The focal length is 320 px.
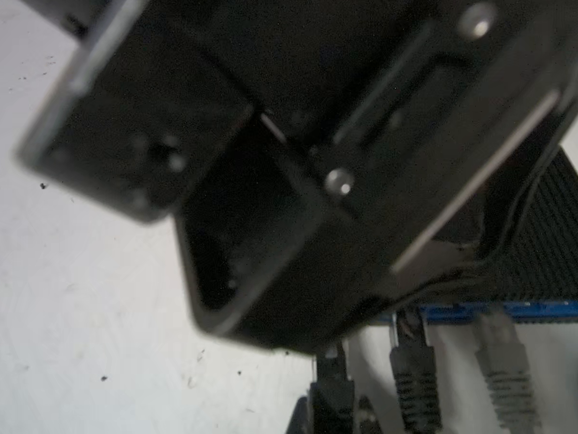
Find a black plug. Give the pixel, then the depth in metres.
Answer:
(415, 377), 0.093 metres

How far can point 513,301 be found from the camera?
0.097 metres

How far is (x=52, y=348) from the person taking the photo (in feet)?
0.421

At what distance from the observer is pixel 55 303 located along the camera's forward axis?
138 millimetres

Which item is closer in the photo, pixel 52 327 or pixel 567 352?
pixel 567 352

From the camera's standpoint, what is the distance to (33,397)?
119 mm

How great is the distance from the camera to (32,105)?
214 millimetres

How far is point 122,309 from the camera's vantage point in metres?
0.134

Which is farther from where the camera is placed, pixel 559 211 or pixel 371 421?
pixel 559 211

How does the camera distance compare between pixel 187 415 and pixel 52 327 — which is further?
pixel 52 327

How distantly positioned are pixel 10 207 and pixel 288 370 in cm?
14.9

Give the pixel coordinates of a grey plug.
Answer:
(505,372)

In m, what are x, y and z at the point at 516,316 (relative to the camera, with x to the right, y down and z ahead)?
(0.081, 0.033, 0.105)

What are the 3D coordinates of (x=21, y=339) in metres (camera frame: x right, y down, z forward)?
(-0.096, 0.042, 0.131)

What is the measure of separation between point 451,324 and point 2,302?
173 mm

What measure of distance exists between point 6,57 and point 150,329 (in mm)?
227

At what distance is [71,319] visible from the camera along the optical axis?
134 millimetres

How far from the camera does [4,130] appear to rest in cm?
20.3
